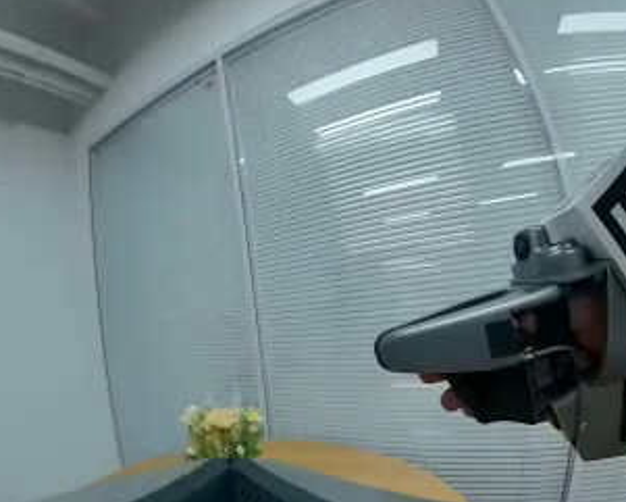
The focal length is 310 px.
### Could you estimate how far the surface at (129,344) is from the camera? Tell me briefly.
The camera sees the surface at (129,344) at a depth of 147.7 cm.

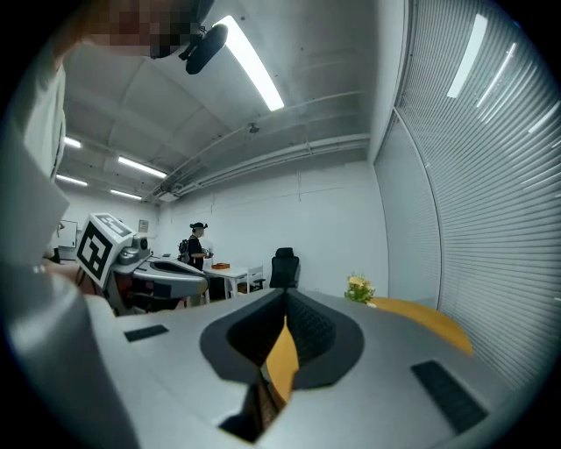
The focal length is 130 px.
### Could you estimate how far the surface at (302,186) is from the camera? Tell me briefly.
The camera sees the surface at (302,186) at a depth of 255.2 cm.

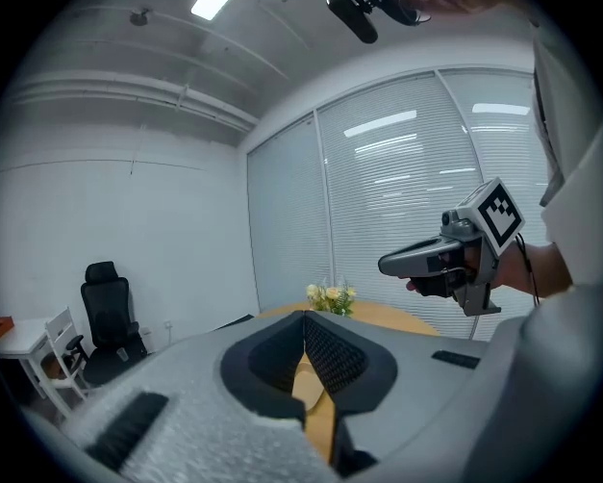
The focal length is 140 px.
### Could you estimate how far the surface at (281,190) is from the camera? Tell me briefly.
The camera sees the surface at (281,190) at a depth of 145.7 cm.

